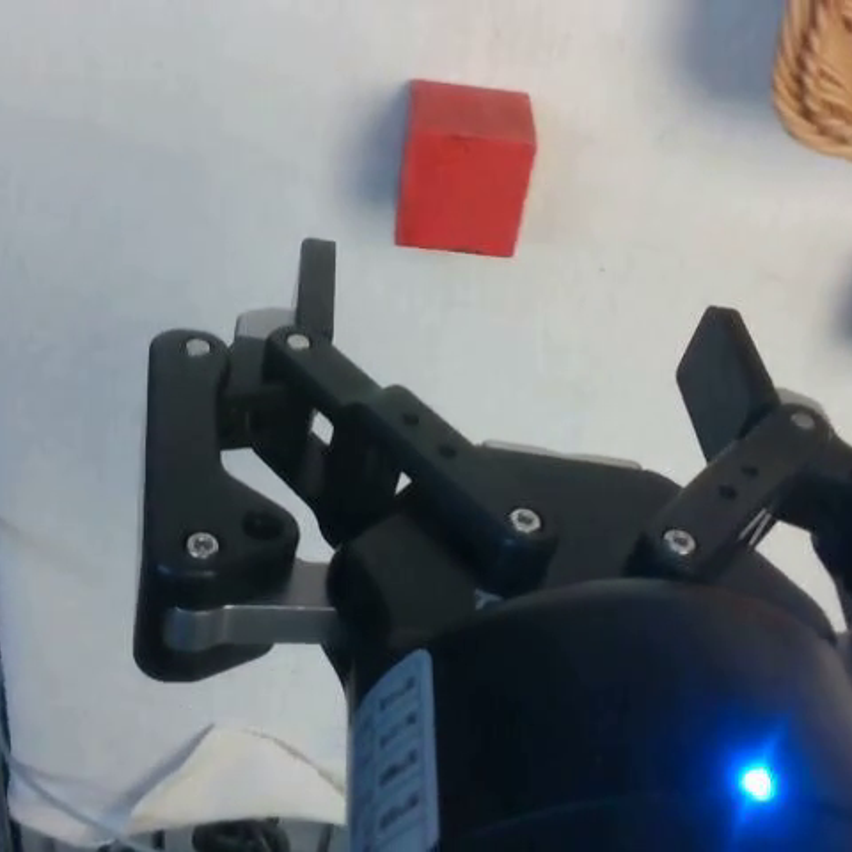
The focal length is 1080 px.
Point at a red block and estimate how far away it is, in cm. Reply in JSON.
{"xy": [471, 141], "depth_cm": 40.7}
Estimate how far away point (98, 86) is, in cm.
44.9
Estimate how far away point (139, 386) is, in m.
0.544
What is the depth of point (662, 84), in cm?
44.1
